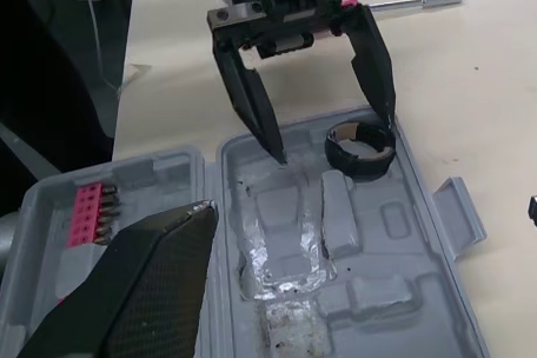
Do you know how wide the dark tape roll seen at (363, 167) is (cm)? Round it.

Roughly 4 cm.

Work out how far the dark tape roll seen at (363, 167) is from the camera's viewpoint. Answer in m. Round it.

It's 0.28 m away.

